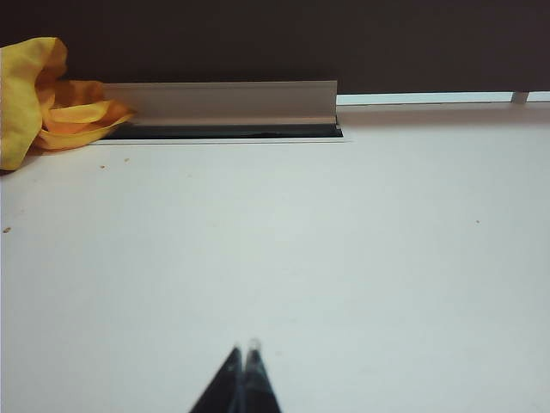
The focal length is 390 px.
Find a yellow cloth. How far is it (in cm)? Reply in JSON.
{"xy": [50, 114], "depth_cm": 54.7}
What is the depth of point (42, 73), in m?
0.563
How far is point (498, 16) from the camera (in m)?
0.583
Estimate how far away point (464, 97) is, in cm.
68.5
